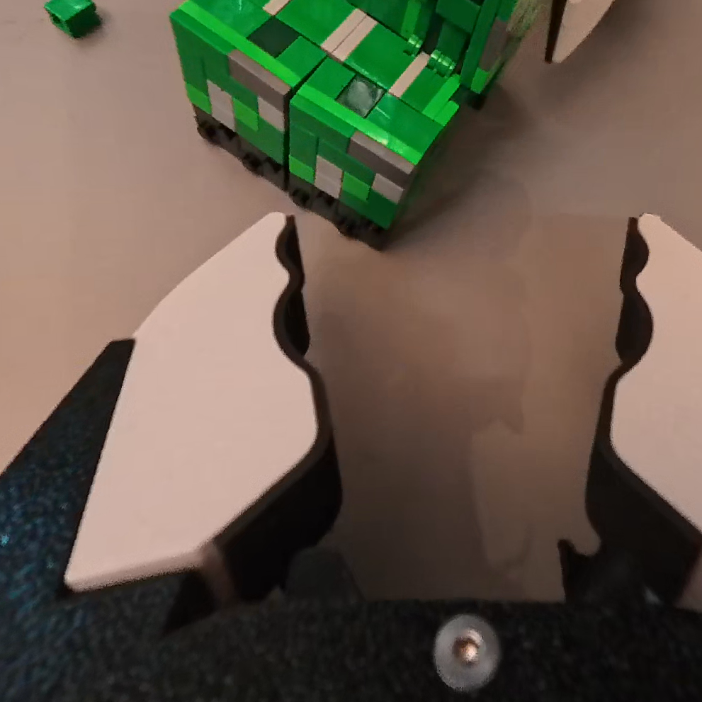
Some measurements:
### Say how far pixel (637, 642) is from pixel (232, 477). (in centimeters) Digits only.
4.7

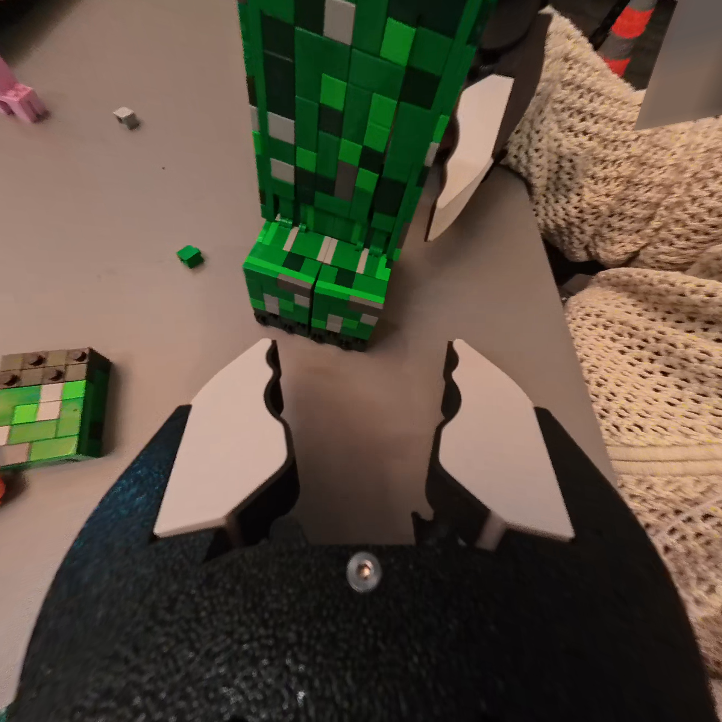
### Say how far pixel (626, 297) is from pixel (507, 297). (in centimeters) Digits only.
12.4

